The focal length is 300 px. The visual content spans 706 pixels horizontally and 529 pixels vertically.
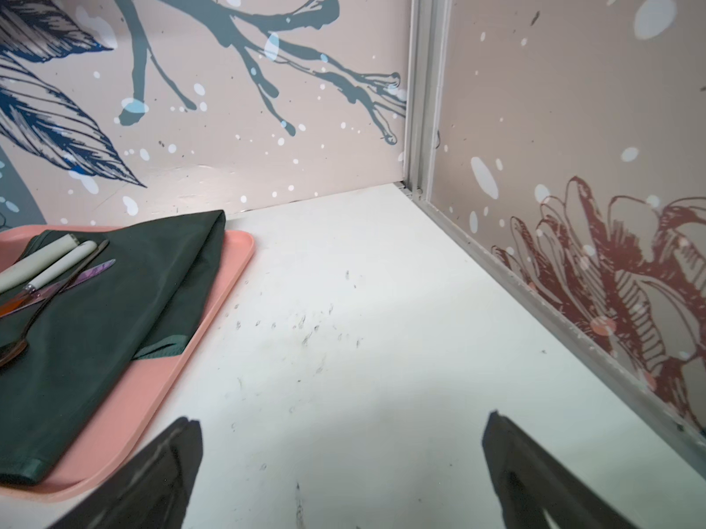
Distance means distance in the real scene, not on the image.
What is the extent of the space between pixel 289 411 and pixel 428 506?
0.326 feet

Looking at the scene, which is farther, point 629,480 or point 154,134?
point 154,134

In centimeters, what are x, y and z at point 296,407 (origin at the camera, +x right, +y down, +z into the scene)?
(-4.0, 9.5, 21.0)

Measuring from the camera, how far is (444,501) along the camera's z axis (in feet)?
0.550

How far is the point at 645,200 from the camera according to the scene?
0.237 meters

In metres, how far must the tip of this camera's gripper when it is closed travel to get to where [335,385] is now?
0.131

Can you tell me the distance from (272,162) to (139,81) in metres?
0.196

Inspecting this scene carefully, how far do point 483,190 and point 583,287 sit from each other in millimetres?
162

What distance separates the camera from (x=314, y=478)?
17.7cm

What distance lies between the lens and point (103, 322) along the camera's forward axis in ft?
0.850

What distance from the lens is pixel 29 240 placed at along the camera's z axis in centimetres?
37.6

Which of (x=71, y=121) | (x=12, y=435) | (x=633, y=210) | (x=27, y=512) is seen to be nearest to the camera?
(x=27, y=512)

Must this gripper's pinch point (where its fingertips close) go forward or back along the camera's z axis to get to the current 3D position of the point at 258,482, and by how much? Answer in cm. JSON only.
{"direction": "forward", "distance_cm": 7.9}

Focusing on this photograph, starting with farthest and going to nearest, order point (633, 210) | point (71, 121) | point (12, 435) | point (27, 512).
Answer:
point (71, 121)
point (633, 210)
point (12, 435)
point (27, 512)

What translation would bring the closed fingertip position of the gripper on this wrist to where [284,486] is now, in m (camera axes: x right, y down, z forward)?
(-0.037, 0.072, 0.078)

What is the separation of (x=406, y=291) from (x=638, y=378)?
20.7cm

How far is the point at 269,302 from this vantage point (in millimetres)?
290

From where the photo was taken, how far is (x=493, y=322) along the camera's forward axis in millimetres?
264

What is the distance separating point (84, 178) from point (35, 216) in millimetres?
89

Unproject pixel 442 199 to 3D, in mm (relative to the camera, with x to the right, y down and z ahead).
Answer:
(149, -102, 507)

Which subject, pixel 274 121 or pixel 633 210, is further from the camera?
pixel 274 121

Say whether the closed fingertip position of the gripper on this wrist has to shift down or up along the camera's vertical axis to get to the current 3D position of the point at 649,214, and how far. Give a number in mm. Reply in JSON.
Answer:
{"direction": "up", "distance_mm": 86}

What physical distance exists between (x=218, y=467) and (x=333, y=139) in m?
0.445

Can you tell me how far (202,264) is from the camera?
1.045 feet

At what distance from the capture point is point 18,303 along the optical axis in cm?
28.3

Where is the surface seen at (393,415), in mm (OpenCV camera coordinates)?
(27, 96, 205)

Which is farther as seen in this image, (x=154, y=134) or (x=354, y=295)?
(x=154, y=134)
